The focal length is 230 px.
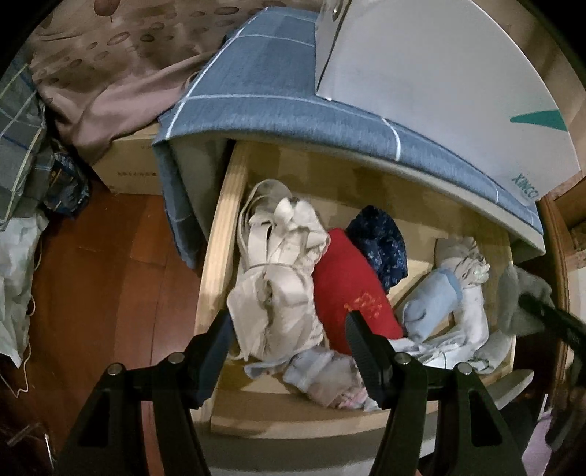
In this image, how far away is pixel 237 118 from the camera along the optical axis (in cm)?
9.5

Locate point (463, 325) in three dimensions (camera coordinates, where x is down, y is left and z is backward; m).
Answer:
(0.095, -0.227, -0.219)

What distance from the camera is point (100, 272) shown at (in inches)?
18.32

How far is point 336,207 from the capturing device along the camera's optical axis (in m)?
0.27

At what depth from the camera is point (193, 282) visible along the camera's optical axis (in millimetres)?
516

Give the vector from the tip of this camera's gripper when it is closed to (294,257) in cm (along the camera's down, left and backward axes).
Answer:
(-3.1, -0.4, -3.4)

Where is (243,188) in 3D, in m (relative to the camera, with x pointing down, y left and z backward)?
(-0.053, 0.039, -0.180)

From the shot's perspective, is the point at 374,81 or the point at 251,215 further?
the point at 251,215

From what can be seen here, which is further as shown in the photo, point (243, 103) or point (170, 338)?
point (170, 338)

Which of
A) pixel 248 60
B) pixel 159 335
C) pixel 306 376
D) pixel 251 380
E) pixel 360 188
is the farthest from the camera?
pixel 159 335

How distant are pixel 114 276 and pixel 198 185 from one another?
0.52m

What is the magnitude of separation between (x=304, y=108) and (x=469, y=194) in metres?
0.14

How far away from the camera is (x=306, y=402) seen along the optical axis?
168mm

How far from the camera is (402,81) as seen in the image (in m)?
0.09

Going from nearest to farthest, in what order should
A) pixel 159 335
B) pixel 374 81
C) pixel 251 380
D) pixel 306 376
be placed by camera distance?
1. pixel 374 81
2. pixel 306 376
3. pixel 251 380
4. pixel 159 335

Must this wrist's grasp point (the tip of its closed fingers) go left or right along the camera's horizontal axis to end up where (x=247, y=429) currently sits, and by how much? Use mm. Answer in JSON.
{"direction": "left", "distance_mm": 28}

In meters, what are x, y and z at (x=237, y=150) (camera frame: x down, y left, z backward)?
(-0.087, 0.045, -0.176)

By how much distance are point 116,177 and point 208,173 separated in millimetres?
513

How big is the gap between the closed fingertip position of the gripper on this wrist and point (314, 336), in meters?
0.05

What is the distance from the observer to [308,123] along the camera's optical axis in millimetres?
102

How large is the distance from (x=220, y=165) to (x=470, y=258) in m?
0.33

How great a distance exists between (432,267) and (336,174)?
7.31 inches

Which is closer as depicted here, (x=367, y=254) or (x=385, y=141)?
(x=385, y=141)

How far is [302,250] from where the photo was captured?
165 mm

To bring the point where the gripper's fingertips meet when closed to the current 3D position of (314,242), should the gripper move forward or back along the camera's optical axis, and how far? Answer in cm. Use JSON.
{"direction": "forward", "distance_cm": 3.3}

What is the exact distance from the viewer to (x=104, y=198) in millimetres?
523

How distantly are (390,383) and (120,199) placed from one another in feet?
2.48
